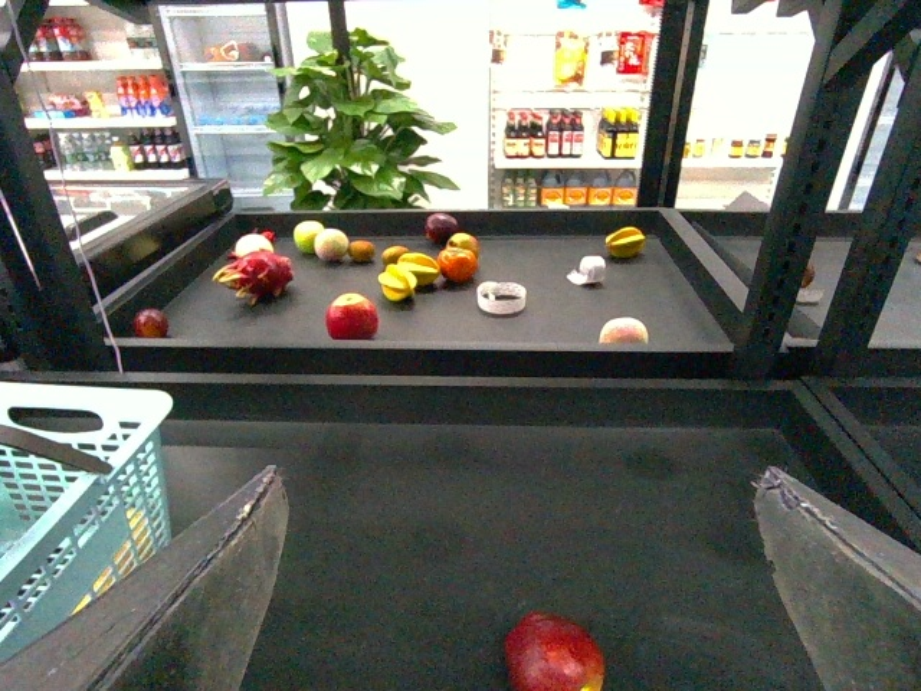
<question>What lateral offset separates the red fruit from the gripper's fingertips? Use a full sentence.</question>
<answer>For the fingers to line up with the red fruit, the hand should shift 6.9 centimetres right.</answer>
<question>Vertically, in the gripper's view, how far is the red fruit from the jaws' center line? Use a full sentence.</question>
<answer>To bring the jaws onto the red fruit vertically in the wrist view, the gripper should travel 38.3 centimetres down.</answer>
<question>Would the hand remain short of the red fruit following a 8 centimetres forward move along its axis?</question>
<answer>Yes.</answer>
